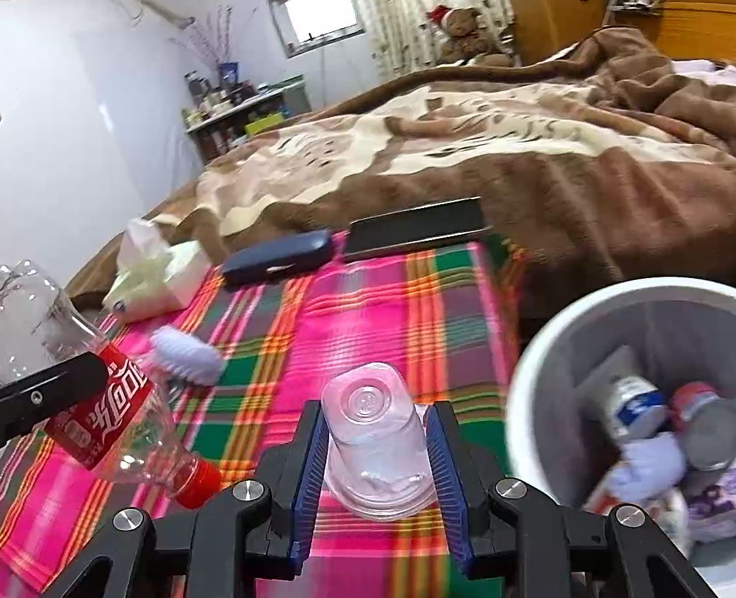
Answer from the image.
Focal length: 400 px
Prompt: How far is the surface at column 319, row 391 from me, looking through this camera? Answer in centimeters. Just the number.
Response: 28.4

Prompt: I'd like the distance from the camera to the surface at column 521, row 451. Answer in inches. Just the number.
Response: 7.5

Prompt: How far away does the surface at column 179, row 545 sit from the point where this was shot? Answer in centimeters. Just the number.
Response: 6.2

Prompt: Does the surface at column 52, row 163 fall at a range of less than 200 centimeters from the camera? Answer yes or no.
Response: Yes

